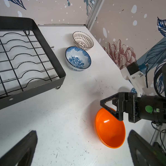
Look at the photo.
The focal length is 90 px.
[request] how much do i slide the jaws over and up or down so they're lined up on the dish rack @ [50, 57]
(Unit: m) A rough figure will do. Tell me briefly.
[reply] Slide 0.12 meters left and 0.00 meters up.
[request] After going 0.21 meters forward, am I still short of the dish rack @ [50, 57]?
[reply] yep
